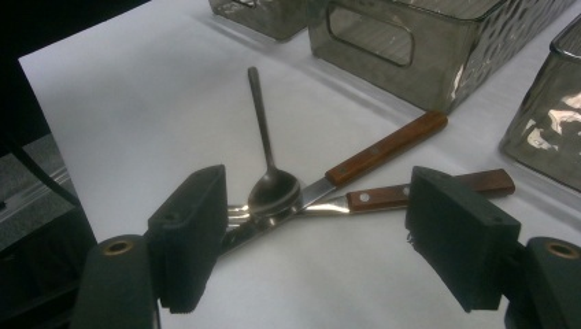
Taking depth into account, the wood-handled knife at (391,144) and the wood-handled fork at (385,198) are 1.7 inches apart.
Taking depth into account, the steel spoon at (263,129) and the spot at pixel (21,29) are 37.8 inches apart.
Taking depth into account, the spot at pixel (37,202) and the spot at pixel (308,144) are 50.2 inches apart.
